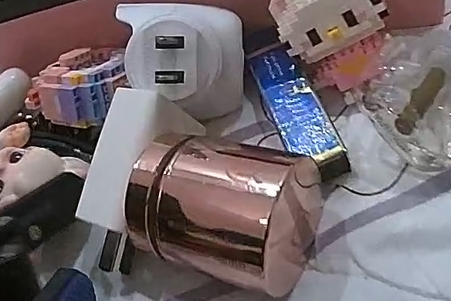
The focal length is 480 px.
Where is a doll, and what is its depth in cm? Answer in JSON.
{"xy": [8, 165], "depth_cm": 16.8}
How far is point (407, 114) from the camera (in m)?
0.164
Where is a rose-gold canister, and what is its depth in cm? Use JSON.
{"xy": [229, 214], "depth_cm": 13.2}
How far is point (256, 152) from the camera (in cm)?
14.5
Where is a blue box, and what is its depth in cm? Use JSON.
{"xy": [295, 107], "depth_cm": 18.3}
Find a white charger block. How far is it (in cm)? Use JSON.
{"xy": [119, 152], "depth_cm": 15.4}
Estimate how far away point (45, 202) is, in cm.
15.2
